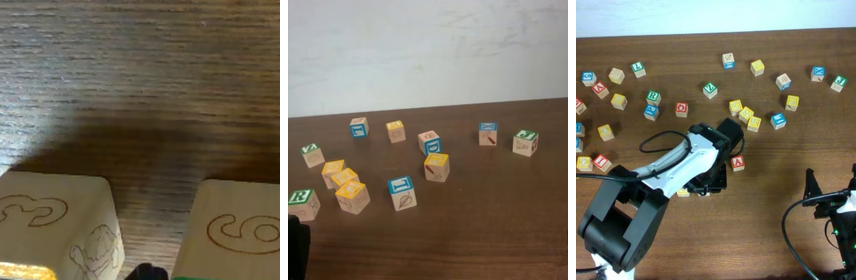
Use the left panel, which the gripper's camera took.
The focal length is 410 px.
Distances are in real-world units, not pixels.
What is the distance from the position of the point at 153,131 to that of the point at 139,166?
0.011 meters

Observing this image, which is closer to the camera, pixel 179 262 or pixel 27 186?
pixel 179 262

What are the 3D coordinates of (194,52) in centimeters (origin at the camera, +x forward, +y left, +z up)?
(8.5, -1.2, 1.8)

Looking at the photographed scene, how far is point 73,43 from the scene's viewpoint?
9.4cm

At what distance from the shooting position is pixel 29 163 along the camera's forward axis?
0.380 ft

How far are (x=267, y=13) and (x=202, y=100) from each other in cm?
2.4

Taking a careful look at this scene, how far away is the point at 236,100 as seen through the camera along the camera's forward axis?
8.7 centimetres

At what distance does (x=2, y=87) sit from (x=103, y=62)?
0.088ft

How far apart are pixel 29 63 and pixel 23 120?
1.6 centimetres

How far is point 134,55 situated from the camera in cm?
9.0

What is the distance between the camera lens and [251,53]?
0.081 m

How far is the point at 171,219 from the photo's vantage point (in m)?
0.111

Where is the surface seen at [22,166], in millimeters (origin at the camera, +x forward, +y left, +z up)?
(117, 30, -7)

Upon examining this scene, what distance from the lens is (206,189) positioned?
0.317 ft

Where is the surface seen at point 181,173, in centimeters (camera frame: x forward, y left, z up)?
(10.2, -1.0, -0.8)

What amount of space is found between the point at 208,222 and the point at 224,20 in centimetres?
4.2

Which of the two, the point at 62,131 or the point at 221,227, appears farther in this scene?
the point at 62,131

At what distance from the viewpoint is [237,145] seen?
3.66 inches

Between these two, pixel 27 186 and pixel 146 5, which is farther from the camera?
pixel 27 186

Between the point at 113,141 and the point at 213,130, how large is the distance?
0.99 inches

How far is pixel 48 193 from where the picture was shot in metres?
0.107
